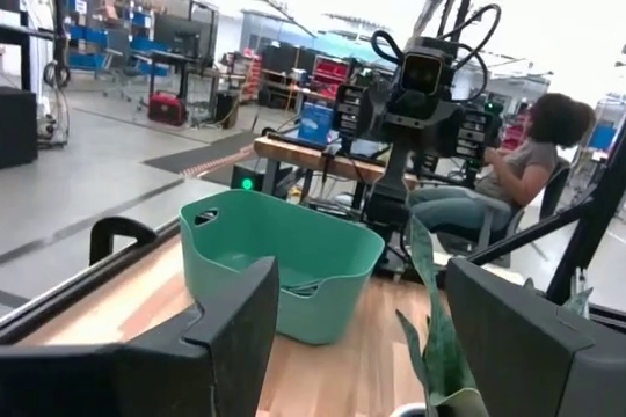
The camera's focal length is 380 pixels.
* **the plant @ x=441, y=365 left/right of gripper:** right
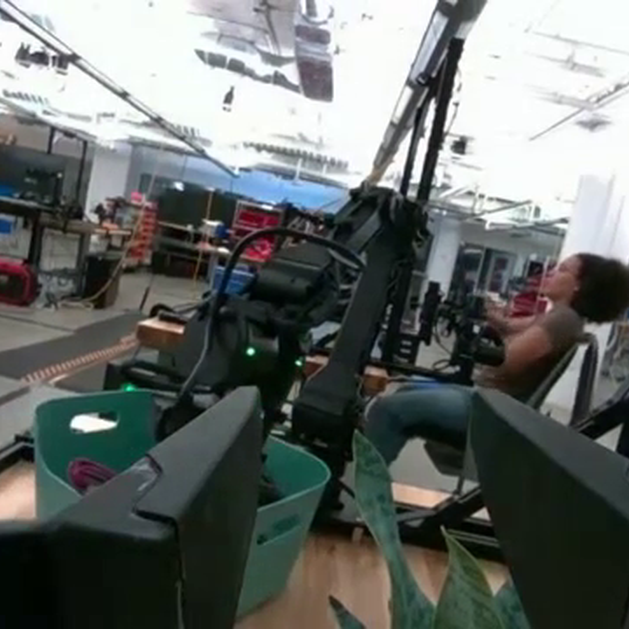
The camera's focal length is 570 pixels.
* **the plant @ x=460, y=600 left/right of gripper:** right
